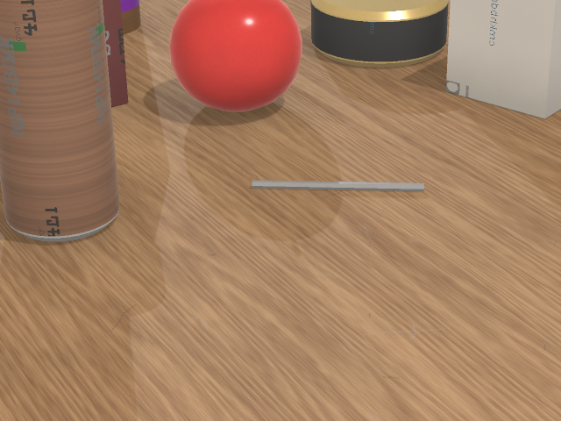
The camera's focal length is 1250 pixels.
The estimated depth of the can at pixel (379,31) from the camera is 74.0 centimetres.
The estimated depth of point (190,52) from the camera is 66.3 centimetres.
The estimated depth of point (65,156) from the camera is 54.4 centimetres.
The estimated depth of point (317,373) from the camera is 47.1 centimetres.
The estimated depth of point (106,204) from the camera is 56.7 centimetres.
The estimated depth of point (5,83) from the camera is 53.0 centimetres.
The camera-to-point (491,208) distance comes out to 58.8 centimetres.
